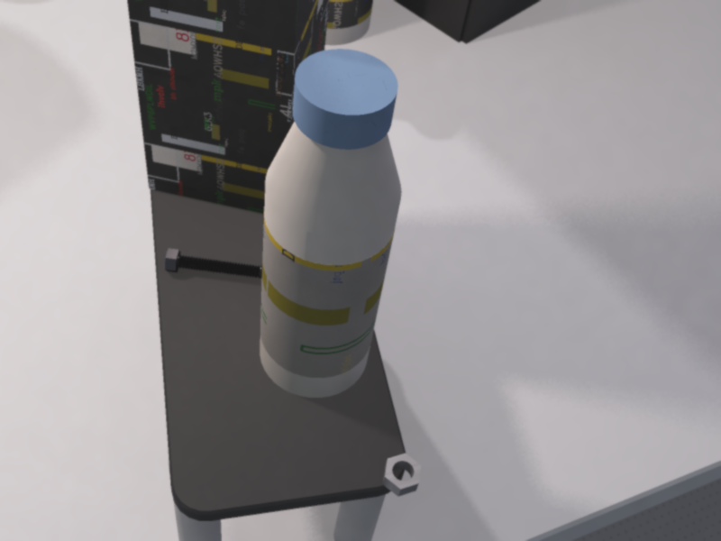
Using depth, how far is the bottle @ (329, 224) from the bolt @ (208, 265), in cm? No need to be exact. It's about 12 centimeters.
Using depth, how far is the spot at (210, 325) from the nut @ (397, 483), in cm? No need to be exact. It's about 10 centimeters.
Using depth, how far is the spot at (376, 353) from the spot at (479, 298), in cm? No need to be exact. It's about 17 centimeters.
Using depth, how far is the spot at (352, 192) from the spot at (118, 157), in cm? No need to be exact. It's about 34 centimeters.
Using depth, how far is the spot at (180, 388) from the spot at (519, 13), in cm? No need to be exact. It's about 50 centimeters.
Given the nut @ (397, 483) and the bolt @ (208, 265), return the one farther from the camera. I'd go with the bolt.
